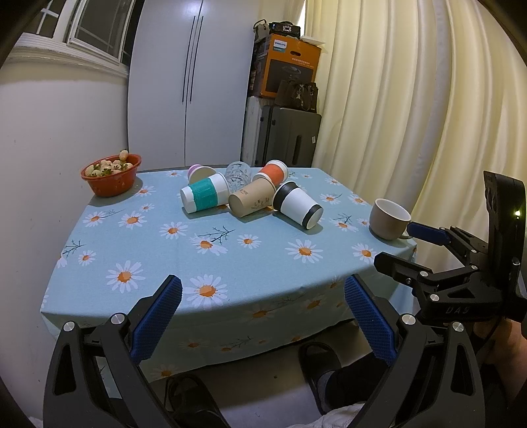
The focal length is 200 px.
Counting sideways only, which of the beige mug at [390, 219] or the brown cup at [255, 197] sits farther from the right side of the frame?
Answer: The brown cup
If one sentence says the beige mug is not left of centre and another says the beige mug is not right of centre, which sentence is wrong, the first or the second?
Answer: The second
